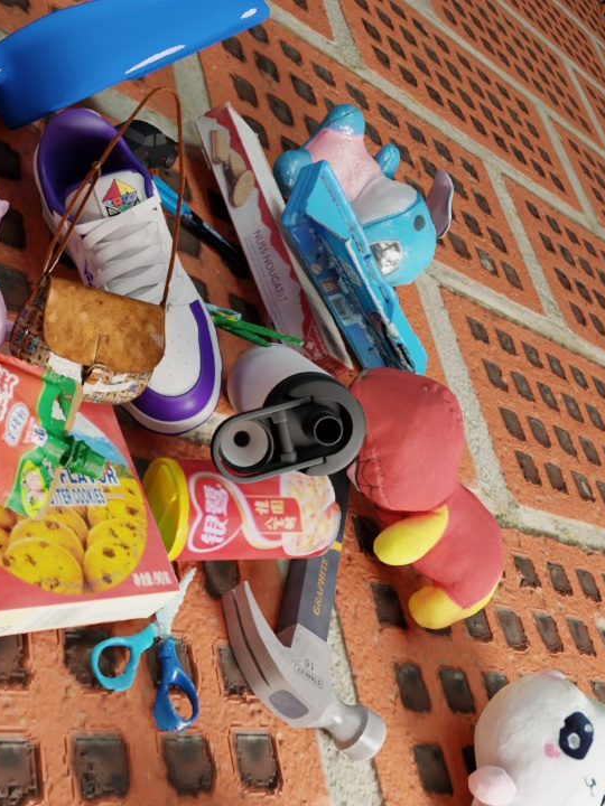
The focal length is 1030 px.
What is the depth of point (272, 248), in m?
0.920
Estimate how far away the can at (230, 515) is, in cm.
69.1
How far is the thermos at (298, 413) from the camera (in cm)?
72.0
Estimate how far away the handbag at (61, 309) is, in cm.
62.3
